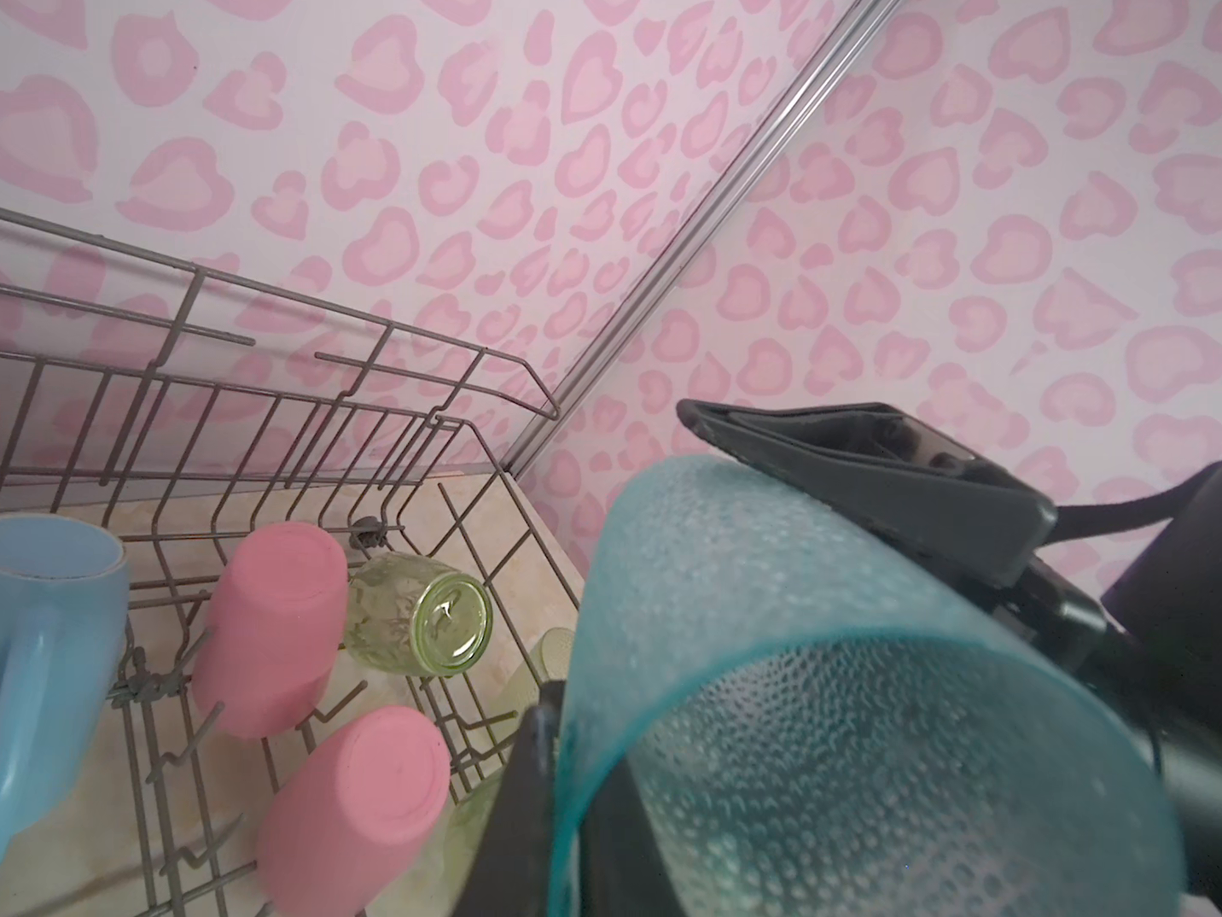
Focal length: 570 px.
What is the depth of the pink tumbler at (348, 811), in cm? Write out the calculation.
Real span: about 6.8 cm
Endpoints: (299, 770), (410, 863)
Span in pixels = sqrt((410 - 299)^2 + (863 - 770)^2) = 145 px
Depth = focal length * real span / span in pixels = 570 * 6.8 / 145 = 26.7 cm
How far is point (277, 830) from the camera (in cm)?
28.7
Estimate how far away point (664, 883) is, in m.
0.06
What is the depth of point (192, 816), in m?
0.33
